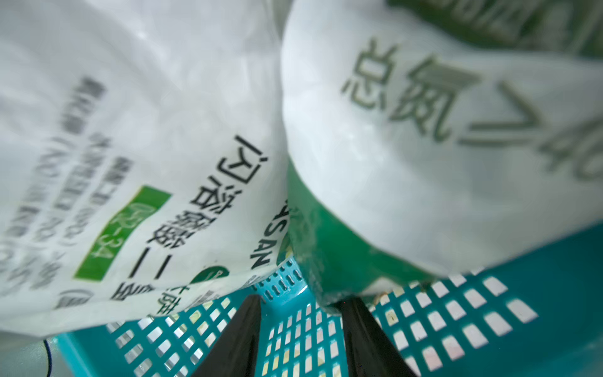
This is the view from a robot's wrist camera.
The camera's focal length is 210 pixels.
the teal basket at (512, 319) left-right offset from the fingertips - right 0.087 metres
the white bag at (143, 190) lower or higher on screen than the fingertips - higher
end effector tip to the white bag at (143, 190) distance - 0.075 metres
